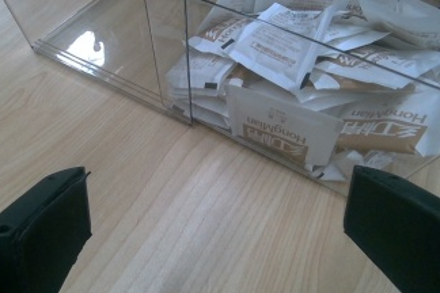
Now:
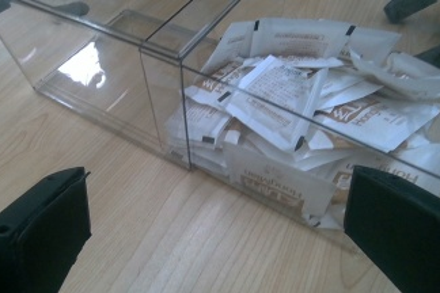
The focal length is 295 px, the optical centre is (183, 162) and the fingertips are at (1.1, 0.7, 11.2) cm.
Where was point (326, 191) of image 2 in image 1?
[331, 133]
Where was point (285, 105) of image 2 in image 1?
[290, 47]
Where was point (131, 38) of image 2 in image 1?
out of view
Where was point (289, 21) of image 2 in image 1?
out of view
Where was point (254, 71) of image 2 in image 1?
[258, 18]
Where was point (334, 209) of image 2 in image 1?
[339, 158]
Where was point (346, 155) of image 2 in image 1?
[353, 100]
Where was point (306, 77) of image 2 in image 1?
[312, 18]
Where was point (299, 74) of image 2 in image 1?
[305, 16]
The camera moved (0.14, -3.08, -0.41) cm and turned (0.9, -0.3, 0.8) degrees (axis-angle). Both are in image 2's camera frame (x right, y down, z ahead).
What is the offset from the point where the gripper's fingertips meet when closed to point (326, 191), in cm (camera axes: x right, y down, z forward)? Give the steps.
Match in image 1: (331, 133)
Lens distortion: small
Corrected for the turn = (331, 133) rotated by (-0.9, 0.3, -0.8) degrees = (332, 136)
Shift in y = 136 − 191 = -55 px
Pixels from centre = 136 − 162 = -26 px
Depth = (focal length × move down − pixels from centre × move ahead) ÷ shift = (295 × (-3.08) − (-26) × (-0.41)) ÷ (-55) = (-908.6 − 10.66) ÷ (-55) = -919.26 ÷ (-55) = 16.7 cm
Right of the camera = (x − centre x) × depth ÷ focal length = (326 − 183) × 16.7 ÷ 295 = 8.1 cm
Down from the camera = (y − centre y) × depth ÷ focal length = (191 − 162) × 16.7 ÷ 295 = 1.6 cm
From the fingertips = (right, down, depth) − fingertips = (8.1, 1.6, 16.7) − (1.1, 0.7, 11.2) = (7.0, 0.9, 5.5) cm
If I closed now, would that point be between the fingertips? no
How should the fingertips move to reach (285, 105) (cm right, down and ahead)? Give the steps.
Match in image 1: (290, 47)
Lens distortion: small
Corrected for the turn = (290, 47) rotated by (-0.9, 0.3, -0.8) degrees = (290, 51)
Shift in y = 51 − 105 = -54 px
Pixels from centre = 51 − 162 = -111 px
Depth = (focal length × move down − pixels from centre × move ahead) ÷ shift = (295 × (-3.08) − (-111) × (-0.41)) ÷ (-54) = (-908.6 − 45.51) ÷ (-54) = -954.11 ÷ (-54) = 17.7 cm
Right of the camera = (x − centre x) × depth ÷ focal length = (285 − 183) × 17.7 ÷ 295 = 6.1 cm
Down from the camera = (y − centre y) × depth ÷ focal length = (105 − 162) × 17.7 ÷ 295 = -3.4 cm
From the fingertips = (right, down, depth) − fingertips = (6.1, -3.4, 17.7) − (1.1, 0.7, 11.2) = (5.0, -4.1, 6.5) cm
If I closed now, would that point be between the fingertips? no
